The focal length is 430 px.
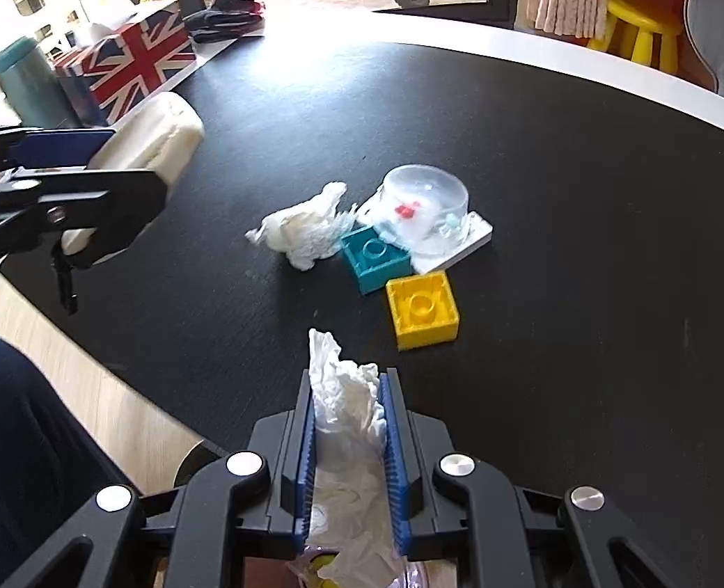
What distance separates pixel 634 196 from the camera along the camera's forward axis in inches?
10.62

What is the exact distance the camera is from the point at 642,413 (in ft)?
0.618

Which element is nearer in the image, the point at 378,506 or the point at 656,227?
the point at 378,506

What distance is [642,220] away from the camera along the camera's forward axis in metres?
0.257

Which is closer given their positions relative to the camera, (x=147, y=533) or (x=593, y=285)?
(x=147, y=533)

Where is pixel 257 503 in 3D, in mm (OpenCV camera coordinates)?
(-19, 39, 72)

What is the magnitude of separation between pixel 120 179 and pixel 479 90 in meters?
0.345

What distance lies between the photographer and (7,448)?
0.208 m

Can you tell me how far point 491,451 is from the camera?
192mm

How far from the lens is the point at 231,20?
0.497 meters

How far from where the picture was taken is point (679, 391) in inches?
7.47

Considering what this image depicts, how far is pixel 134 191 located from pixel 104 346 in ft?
0.584

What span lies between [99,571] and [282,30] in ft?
2.011

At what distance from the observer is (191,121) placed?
135 millimetres

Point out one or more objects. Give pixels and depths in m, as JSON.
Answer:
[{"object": "Union Jack box", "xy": [131, 58], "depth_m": 0.401}, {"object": "teal brick", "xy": [374, 259], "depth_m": 0.237}, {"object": "yellow brick", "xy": [422, 307], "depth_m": 0.219}, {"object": "teal flask", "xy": [21, 84], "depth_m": 0.311}, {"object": "white card", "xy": [464, 245], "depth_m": 0.250}, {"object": "crumpled white tissue", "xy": [349, 440], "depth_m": 0.104}]

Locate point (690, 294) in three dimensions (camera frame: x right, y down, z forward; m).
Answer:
(0.216, 0.002, 0.221)

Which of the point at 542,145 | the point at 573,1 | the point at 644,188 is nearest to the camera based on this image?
the point at 644,188

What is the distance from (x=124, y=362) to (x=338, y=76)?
0.338m
